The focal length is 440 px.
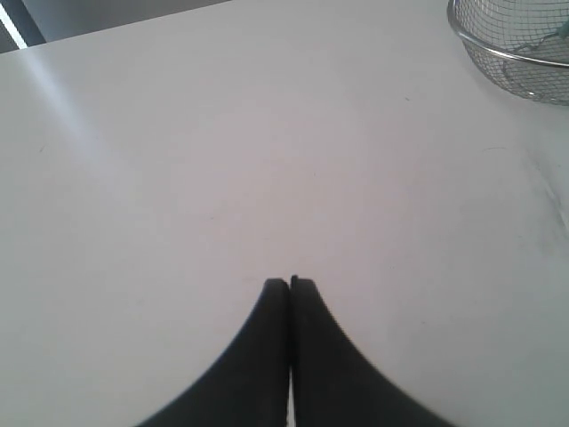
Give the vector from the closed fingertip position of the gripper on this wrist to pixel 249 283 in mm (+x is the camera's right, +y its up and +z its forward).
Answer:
(-23, -24, 157)

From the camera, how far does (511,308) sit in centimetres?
23.6

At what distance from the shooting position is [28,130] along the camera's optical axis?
472 mm

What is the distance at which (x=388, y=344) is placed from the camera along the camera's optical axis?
0.762ft

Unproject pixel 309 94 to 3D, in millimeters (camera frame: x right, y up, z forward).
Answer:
(26, 97, 425)

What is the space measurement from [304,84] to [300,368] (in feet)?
1.271

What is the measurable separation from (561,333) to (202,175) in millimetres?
266

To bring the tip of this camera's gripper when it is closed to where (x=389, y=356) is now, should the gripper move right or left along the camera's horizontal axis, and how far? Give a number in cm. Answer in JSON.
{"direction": "right", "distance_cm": 5.3}

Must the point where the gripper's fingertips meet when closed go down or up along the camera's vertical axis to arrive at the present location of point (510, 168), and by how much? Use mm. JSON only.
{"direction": "up", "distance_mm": 50}

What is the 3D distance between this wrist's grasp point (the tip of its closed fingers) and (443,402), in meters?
0.132

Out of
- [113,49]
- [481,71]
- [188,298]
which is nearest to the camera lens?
[188,298]

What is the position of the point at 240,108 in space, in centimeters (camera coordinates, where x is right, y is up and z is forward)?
(-4.2, 8.5, 43.1)

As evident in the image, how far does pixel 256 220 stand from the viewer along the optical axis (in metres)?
0.316

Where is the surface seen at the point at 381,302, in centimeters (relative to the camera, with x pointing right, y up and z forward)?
(5.6, -6.2, 25.1)

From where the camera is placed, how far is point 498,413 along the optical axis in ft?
0.659

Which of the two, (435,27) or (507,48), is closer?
(507,48)

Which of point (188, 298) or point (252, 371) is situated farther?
point (188, 298)

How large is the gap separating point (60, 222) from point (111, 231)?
50mm

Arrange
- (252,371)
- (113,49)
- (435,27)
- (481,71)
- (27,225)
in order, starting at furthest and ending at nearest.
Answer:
(113,49) → (435,27) → (481,71) → (27,225) → (252,371)

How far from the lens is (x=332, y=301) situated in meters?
0.257

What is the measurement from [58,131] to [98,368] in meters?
0.295

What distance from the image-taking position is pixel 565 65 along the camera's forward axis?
0.910 ft

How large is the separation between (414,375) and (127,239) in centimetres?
21.6

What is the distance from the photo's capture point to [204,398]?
6.6 centimetres

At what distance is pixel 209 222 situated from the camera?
1.057ft

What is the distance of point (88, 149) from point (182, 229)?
16.7 cm
